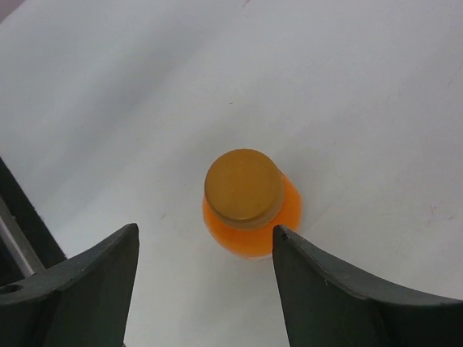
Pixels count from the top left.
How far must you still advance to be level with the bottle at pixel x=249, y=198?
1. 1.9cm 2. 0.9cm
1. 1.9cm
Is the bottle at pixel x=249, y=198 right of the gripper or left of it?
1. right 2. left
1. right
